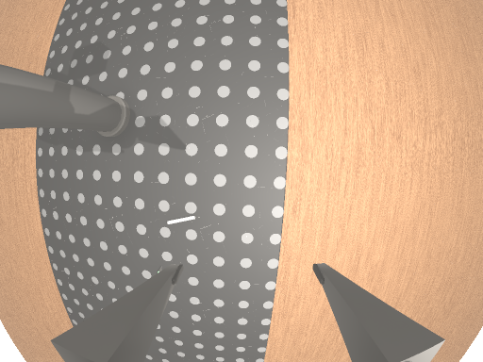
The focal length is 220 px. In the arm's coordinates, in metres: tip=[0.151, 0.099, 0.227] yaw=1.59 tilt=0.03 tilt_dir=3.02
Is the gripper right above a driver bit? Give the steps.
Driver bit: pixel (181, 220)
Going straight down, the gripper lands at: (247, 191)
Offset right in the image: about -0.133 m
Offset up in the image: about -0.055 m
Image right, in the arm's axes = (cos(yaw), sin(yaw)) = (cos(1.59), sin(1.59)) = (-0.019, 1.000)
Image up, in the arm's axes = (-sin(yaw), cos(yaw)) = (-1.000, -0.019)
Move = offset right * image right + offset up * image up = -0.133 * (-0.019, 1.000) + (-0.055) * (-1.000, -0.019) = (0.058, -0.132) m
Goal = tip + move = (0.151, 0.099) + (0.058, -0.132) = (0.209, -0.033) m
Length of the move = sqrt(0.058^2 + (-0.132)^2) = 0.144 m
Lined up (within 0.02 m)? 0.144 >= 0.02, so no
